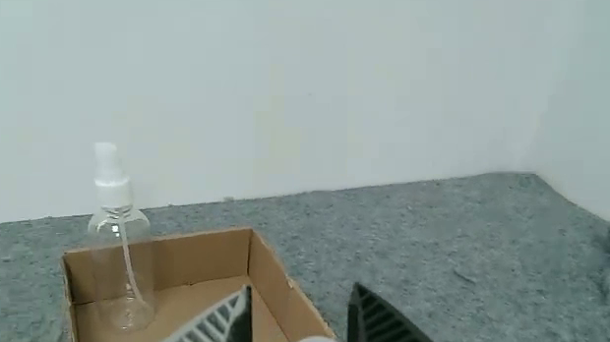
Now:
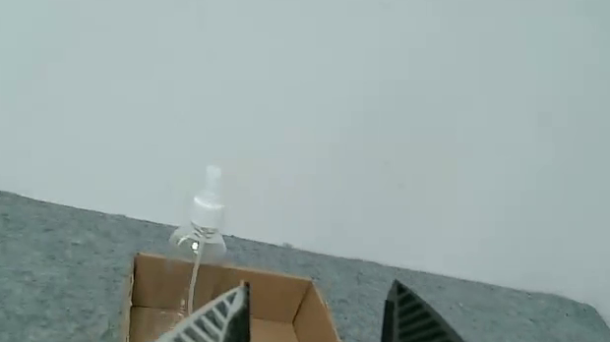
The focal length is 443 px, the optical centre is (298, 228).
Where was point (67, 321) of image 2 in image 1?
[18, 338]
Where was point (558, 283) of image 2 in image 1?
[497, 161]
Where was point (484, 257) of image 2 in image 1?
[422, 157]
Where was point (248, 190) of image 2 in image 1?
[170, 155]
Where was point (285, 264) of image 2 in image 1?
[232, 218]
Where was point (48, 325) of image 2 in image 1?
out of view
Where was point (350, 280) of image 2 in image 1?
[299, 215]
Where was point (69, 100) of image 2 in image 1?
out of view
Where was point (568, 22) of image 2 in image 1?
out of view
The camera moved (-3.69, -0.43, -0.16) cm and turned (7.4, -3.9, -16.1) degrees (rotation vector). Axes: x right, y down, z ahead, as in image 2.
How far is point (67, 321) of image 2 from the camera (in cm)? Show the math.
In image 1: (18, 338)
Lens distortion: small
With the camera's turn undone = (18, 338) rotated by (-7.4, 3.9, 16.1) degrees = (24, 316)
Parallax in x = 24 − 67 = -43 px
Pixels from centre = 24 − 298 = -274 px
Depth = (focal length × move right − pixels from centre × move ahead) ÷ parallax = (443 × (-3.69) − (-274) × (-0.16)) ÷ (-43) = (-1634.67 − 43.84) ÷ (-43) = -1678.51 ÷ (-43) = 39.0 cm
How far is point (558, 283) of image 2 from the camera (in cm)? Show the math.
In image 1: (497, 161)
Lens distortion: small
With the camera's turn undone = (497, 161) rotated by (-7.4, 3.9, 16.1) degrees = (537, 280)
Parallax in x = 537 − 558 = -21 px
Pixels from centre = 537 − 298 = 239 px
Depth = (focal length × move right − pixels from centre × move ahead) ÷ parallax = (443 × (-3.69) − 239 × (-0.16)) ÷ (-21) = (-1634.67 − (-38.24)) ÷ (-21) = -1596.43 ÷ (-21) = 76.0 cm
